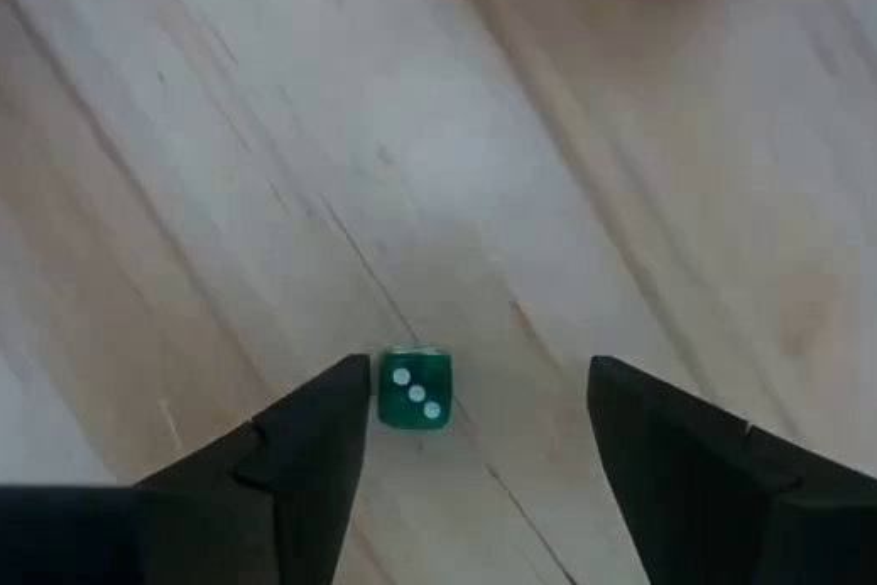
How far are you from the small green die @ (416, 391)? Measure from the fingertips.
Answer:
0.5 inches
